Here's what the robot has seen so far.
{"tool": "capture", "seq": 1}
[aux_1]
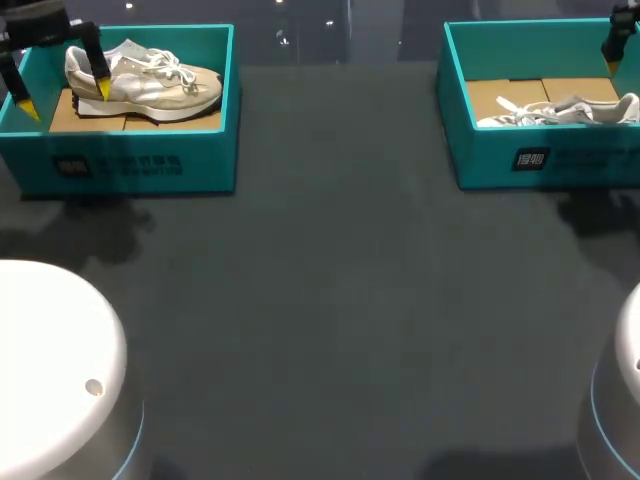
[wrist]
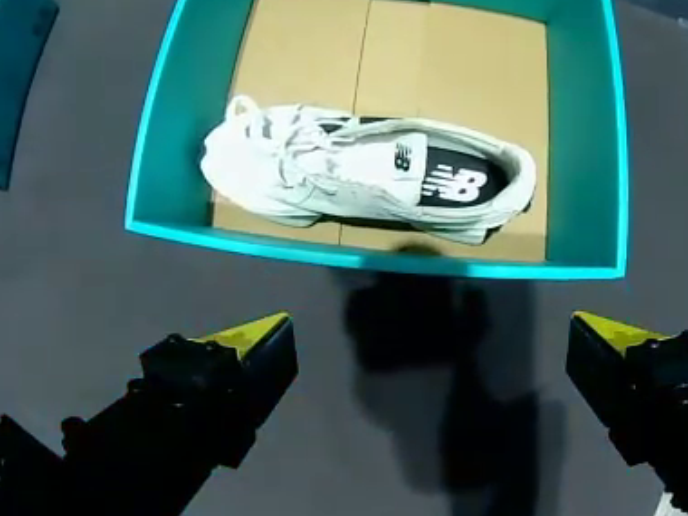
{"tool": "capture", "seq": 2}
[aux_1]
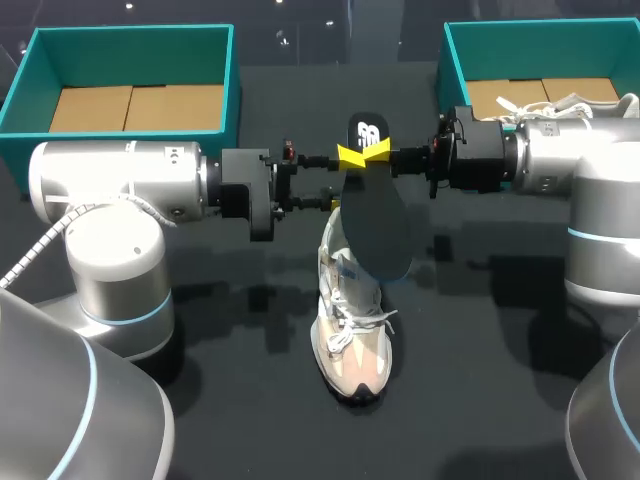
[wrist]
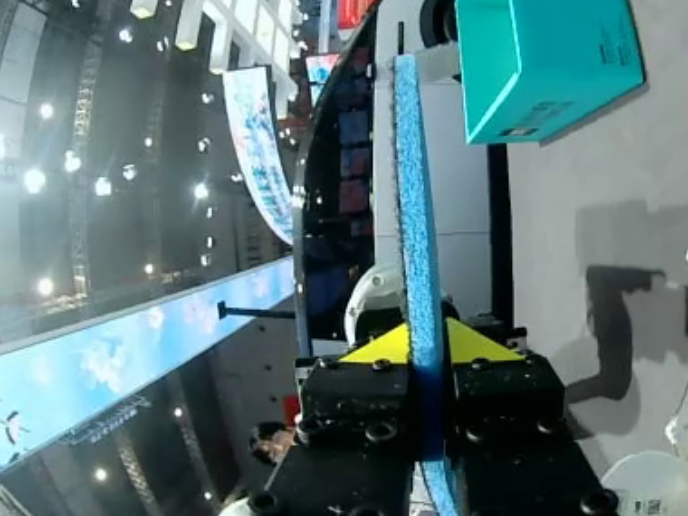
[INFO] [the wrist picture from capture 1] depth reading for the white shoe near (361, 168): 27.6 cm
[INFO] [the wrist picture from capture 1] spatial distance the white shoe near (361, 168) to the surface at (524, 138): 19.8 cm
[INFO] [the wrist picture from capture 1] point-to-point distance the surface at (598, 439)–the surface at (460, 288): 27.7 cm
